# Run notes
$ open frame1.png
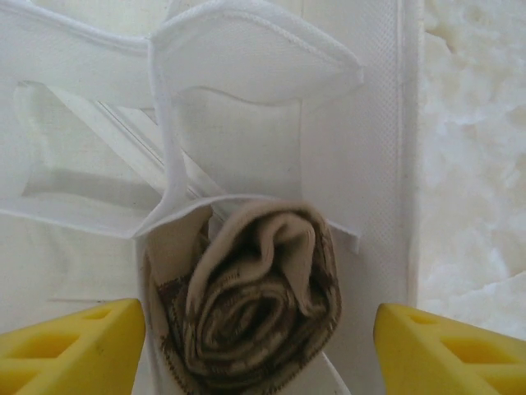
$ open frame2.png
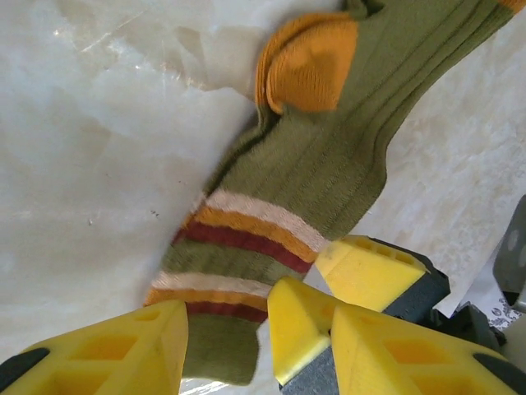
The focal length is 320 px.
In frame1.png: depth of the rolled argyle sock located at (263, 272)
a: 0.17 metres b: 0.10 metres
b: 0.10 metres

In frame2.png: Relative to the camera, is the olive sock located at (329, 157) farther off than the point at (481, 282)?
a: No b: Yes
a: No

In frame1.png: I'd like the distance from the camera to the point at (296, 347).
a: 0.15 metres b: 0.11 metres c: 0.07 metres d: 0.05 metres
b: 0.11 metres

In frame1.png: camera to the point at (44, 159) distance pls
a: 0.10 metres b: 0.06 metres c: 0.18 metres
c: 0.18 metres

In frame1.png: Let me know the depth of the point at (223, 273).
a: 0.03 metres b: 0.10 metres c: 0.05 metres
b: 0.10 metres

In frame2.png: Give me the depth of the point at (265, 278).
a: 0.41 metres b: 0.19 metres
b: 0.19 metres

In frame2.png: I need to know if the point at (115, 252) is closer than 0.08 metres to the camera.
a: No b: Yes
a: No

